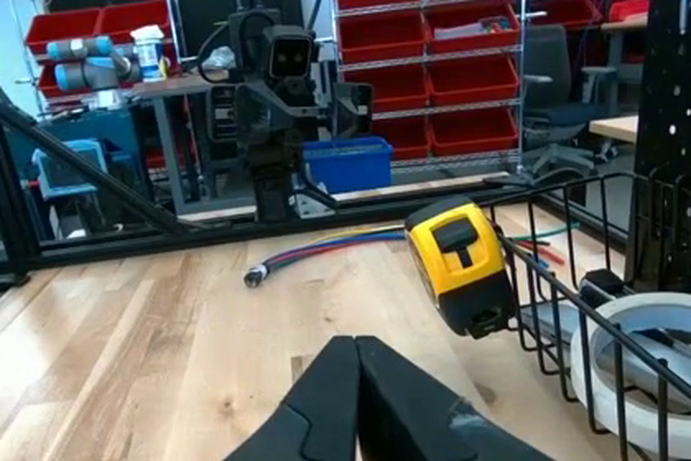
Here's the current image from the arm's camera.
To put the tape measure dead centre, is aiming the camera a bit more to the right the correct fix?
Yes
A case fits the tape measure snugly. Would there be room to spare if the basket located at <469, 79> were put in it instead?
No
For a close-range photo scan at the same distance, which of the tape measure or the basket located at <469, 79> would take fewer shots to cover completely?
The tape measure
